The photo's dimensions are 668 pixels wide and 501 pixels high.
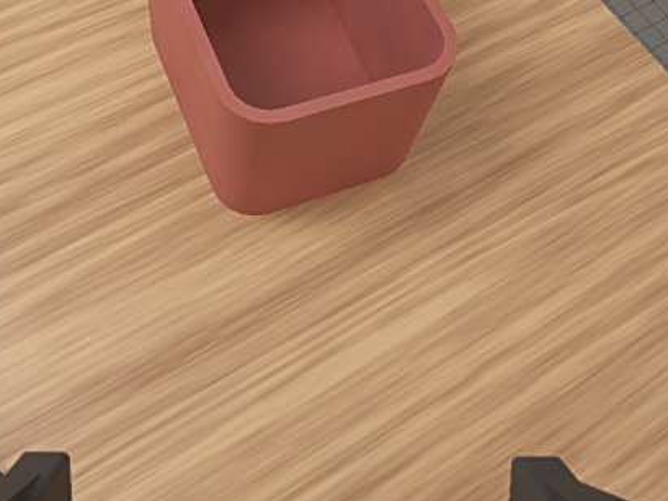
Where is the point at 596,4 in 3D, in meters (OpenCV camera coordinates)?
(0.112, -0.106, 0.321)

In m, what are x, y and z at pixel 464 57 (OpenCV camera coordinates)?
(0.052, -0.078, 0.298)

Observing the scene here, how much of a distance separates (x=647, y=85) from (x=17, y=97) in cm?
25.0

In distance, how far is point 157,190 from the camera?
25.2cm

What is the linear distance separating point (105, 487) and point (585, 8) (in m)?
0.271

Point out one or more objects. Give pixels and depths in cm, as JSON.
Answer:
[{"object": "bin", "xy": [289, 30], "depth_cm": 28.6}]

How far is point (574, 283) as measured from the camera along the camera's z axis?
10.43 inches

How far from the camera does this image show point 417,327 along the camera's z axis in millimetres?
248

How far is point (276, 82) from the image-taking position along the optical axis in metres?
0.275

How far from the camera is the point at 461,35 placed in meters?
0.302

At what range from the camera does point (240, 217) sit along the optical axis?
253 millimetres

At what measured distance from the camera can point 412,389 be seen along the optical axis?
0.784 ft

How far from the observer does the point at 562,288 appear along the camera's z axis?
263 millimetres
